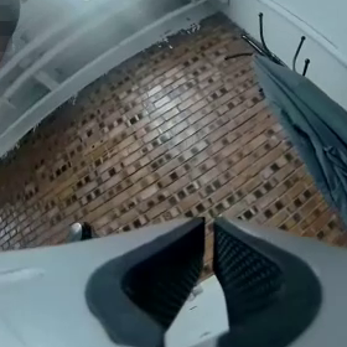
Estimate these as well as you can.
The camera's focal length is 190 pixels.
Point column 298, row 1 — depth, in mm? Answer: The depth is 569 mm.
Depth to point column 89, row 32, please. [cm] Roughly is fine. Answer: Somewhere near 139 cm.
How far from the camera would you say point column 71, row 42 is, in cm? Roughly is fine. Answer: It's about 116 cm away.
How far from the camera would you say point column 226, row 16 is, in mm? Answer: Looks like 1212 mm.
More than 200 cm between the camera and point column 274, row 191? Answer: Nope.
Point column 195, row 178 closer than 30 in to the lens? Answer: Nope.
